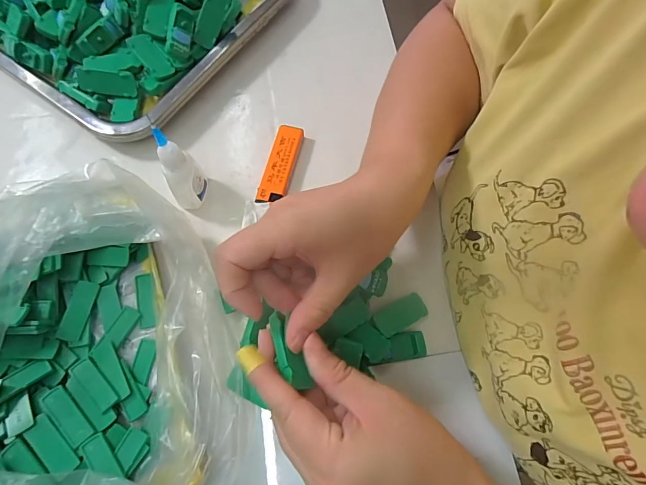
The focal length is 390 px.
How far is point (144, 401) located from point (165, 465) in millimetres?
45

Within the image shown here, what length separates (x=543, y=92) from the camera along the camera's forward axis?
0.228m

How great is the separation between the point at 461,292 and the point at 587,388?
0.319 feet

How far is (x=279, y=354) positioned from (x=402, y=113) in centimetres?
18.7

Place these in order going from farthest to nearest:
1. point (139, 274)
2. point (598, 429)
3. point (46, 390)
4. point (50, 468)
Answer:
point (139, 274) → point (46, 390) → point (50, 468) → point (598, 429)

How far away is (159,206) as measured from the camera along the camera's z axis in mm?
274

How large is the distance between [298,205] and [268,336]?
82mm

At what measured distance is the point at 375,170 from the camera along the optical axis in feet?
0.801

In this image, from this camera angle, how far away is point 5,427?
24.2 cm

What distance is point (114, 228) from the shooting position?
0.269 m

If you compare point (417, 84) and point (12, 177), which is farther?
point (12, 177)

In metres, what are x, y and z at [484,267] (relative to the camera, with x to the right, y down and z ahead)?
(0.111, 0.017, 0.265)

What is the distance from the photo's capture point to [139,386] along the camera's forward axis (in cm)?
27.2

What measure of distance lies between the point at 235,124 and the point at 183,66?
6.7 centimetres

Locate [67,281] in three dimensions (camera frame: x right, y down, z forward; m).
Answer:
(-0.188, 0.029, 0.284)

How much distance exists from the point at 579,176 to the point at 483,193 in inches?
2.39

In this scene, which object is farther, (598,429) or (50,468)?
(50,468)

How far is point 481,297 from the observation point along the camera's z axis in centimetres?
26.8

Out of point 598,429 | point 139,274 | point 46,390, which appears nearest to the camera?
point 598,429

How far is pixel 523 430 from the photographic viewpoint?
236mm

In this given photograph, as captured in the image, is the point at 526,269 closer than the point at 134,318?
Yes

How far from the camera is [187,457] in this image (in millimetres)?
227

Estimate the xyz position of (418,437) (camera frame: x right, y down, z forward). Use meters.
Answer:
(0.048, 0.097, 0.192)
